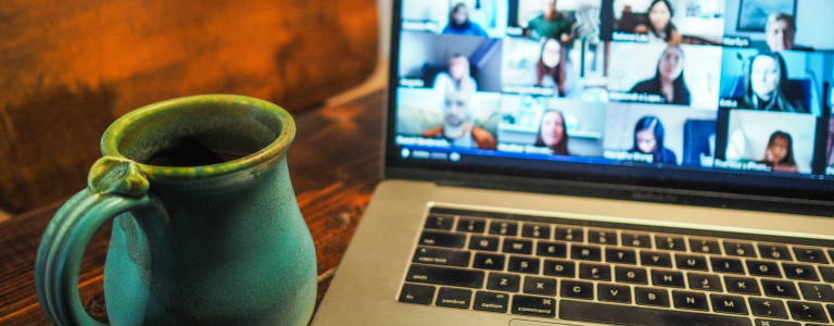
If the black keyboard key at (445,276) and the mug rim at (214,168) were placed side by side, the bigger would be the mug rim.
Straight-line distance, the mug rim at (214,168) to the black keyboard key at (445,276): 160 mm.
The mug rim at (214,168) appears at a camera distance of 324 mm.
